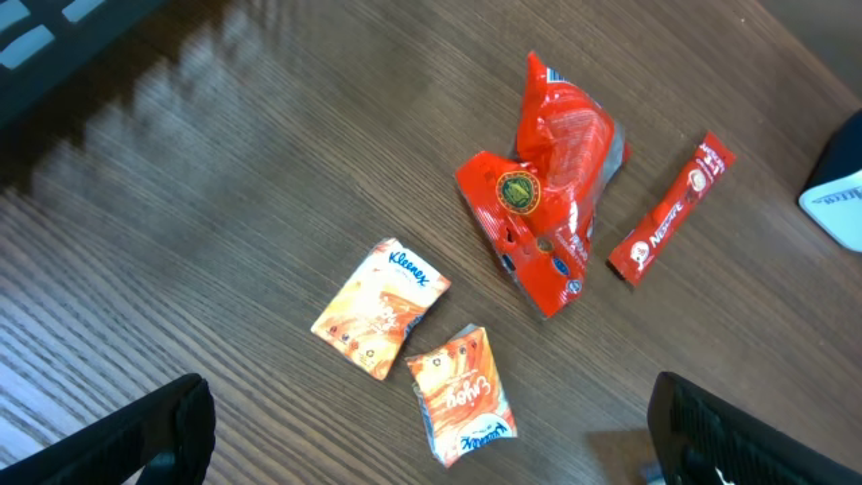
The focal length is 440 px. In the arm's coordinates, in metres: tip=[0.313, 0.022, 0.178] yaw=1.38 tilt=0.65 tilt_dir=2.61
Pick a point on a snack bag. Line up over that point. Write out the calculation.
Snack bag: pixel (393, 287)
Where the gripper would land: (360, 342)
Offset right in the picture: about 0.018 m
Offset up in the picture: about 0.031 m
Picture right, in the arm's axes = (cos(yaw), sin(yaw)) = (cos(1.38), sin(1.38)) = (0.190, 0.982)
Picture up, in the arm's axes = (-sin(yaw), cos(yaw)) = (-0.982, 0.190)
Move = offset right * picture right + offset up * picture up = 0.018 * (0.190, 0.982) + 0.031 * (-0.982, 0.190) = (-0.027, 0.024) m
Goal = tip + move = (0.313, 0.022) + (-0.027, 0.024) = (0.286, 0.046) m
Distance to move = sqrt((-0.027)^2 + 0.024^2) = 0.036 m
Lined up before the move (within 0.02 m)? 0.036 >= 0.02, so no
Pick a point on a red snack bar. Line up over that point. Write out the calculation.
Red snack bar: pixel (636, 253)
Where the gripper would land: (360, 342)
Offset right in the picture: about 0.203 m
Offset up in the picture: about 0.061 m
Picture right, in the arm's axes = (cos(yaw), sin(yaw)) = (cos(1.38), sin(1.38)) = (0.190, 0.982)
Picture up, in the arm's axes = (-sin(yaw), cos(yaw)) = (-0.982, 0.190)
Move = offset right * picture right + offset up * picture up = 0.203 * (0.190, 0.982) + 0.061 * (-0.982, 0.190) = (-0.021, 0.211) m
Goal = tip + move = (0.313, 0.022) + (-0.021, 0.211) = (0.292, 0.233) m
Distance to move = sqrt((-0.021)^2 + 0.211^2) = 0.212 m
Lined up before the move (within 0.02 m)? 0.212 >= 0.02, so no
